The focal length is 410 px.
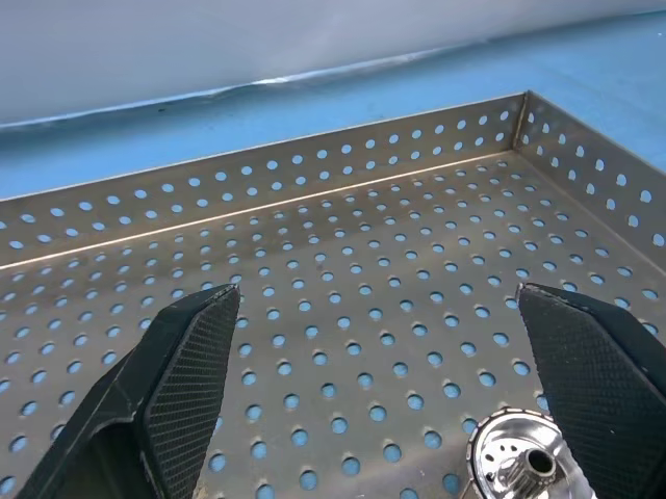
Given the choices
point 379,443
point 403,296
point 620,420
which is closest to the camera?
point 620,420

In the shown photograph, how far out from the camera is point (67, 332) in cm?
24.8

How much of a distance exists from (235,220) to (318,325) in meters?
0.12

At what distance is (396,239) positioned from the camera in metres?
0.29

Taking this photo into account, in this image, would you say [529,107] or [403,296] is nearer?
[403,296]

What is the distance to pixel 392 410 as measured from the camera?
7.88 inches

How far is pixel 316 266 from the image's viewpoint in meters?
0.28

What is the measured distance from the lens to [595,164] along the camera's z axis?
0.28 meters

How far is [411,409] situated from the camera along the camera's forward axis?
20.0cm

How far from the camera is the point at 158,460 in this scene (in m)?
0.06

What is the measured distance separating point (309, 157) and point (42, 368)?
0.22 metres

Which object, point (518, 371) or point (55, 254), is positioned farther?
point (55, 254)

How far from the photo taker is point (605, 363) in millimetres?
70

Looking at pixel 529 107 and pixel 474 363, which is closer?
pixel 474 363

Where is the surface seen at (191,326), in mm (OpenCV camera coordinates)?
(-25, 14, 74)

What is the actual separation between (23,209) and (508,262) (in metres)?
0.32

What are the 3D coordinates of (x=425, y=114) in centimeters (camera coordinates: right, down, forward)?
(7.4, -10.3, 31.5)

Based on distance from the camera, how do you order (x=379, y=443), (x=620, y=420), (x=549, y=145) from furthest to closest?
(x=549, y=145) → (x=379, y=443) → (x=620, y=420)

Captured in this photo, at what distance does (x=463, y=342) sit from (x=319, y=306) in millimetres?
85

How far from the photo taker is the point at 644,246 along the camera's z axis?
0.842 ft

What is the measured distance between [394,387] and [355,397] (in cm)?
2.1

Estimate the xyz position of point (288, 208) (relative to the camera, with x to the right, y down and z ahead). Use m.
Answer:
(-0.031, -0.032, 0.322)

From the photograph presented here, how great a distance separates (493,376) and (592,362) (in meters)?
0.15
